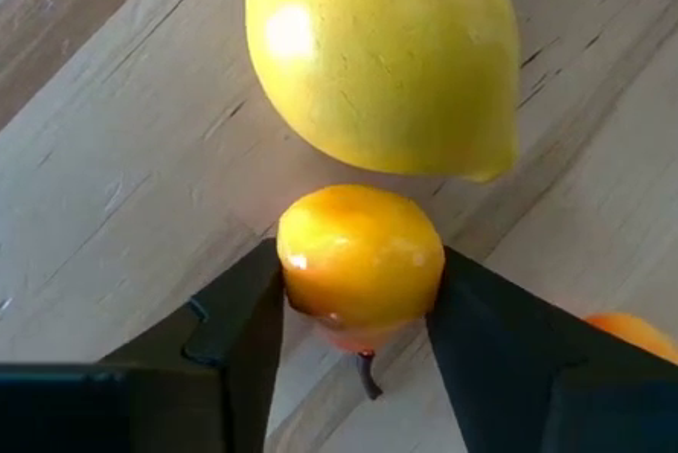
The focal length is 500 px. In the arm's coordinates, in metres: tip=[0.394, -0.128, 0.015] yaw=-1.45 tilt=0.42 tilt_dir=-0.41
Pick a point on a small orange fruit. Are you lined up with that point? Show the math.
Small orange fruit: at (360, 258)
Spot straight below the gripper: (349, 268)
Gap right in the image ≈ -0.005 m (measured in the arm's xy plane; from this camera angle, the point appears right of the landing spot)
Gap up in the image ≈ 0.006 m
Image right, in the arm's axes = (cos(yaw), sin(yaw)) = (cos(-1.45), sin(-1.45)) = (0.121, -0.993)
Image up, in the arm's axes = (-sin(yaw), cos(yaw)) = (0.993, 0.121)
Move = gap right × image right + gap up × image up = -0.005 × (0.121, -0.993) + 0.006 × (0.993, 0.121) = (0.005, 0.006) m
New position = tip + move = (0.394, -0.128) + (0.005, 0.006) = (0.399, -0.122) m
Length of the move = √(0.005² + 0.006²) = 0.008 m
Lined up (within 0.02 m)? 0.008 < 0.02, so yes
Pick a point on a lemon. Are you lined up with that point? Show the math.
Lemon: at (380, 34)
Spot straight below the gripper: (349, 268)
Gap right in the image ≈ -0.005 m (measured in the arm's xy plane; from this camera angle, the point appears right of the landing spot)
Gap up in the image ≈ 0.042 m
Image right, in the arm's axes = (cos(yaw), sin(yaw)) = (cos(-1.45), sin(-1.45)) = (0.121, -0.993)
Image up, in the arm's axes = (-sin(yaw), cos(yaw)) = (0.993, 0.121)
Move = gap right × image right + gap up × image up = -0.005 × (0.121, -0.993) + 0.042 × (0.993, 0.121) = (0.041, 0.010) m
New position = tip + move = (0.394, -0.128) + (0.041, 0.010) = (0.435, -0.118) m
Length of the move = √(0.041² + 0.010²) = 0.042 m
Lined up (within 0.02 m)? 0.042 ≥ 0.02, so no
